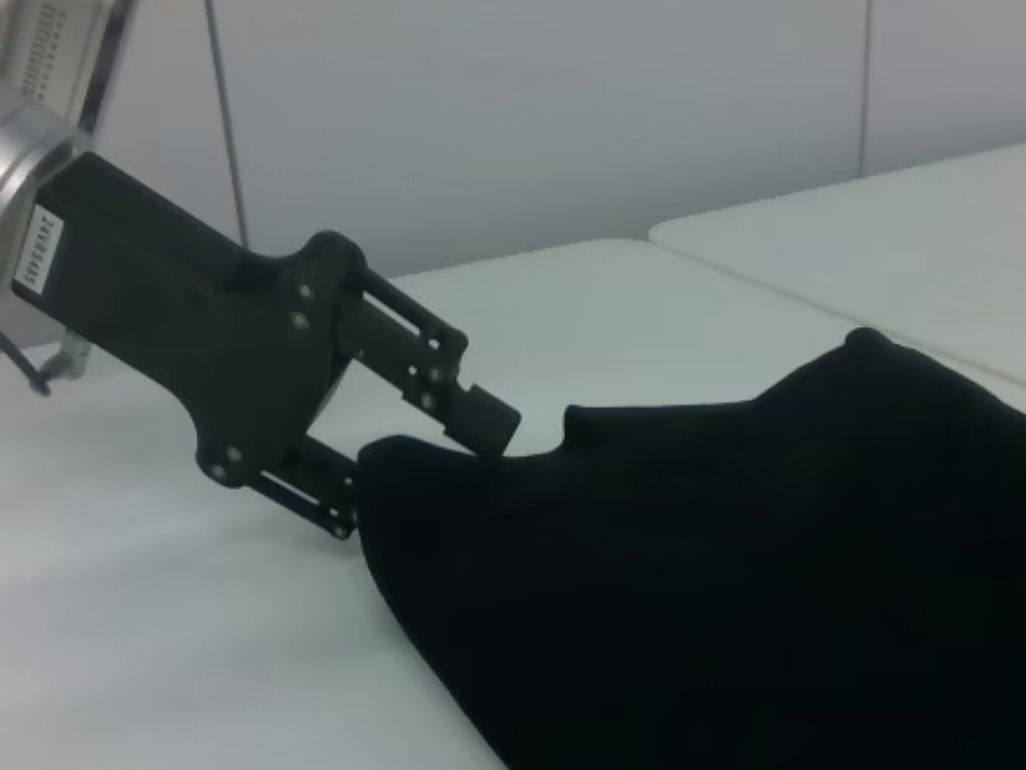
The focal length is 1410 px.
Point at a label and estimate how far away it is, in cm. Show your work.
Pixel: (45, 228)
Edges: (27, 285), (51, 214)
Span in the image = √((51 - 27)² + (285 - 214)²) = 75 px
Actual span ≈ 2.2 cm
Depth = focal length × actual span / span in the image = 1410 × 2.2 / 75 = 41.4 cm
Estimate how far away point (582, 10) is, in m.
0.779
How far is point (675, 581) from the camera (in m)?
0.415
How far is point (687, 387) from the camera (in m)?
0.568
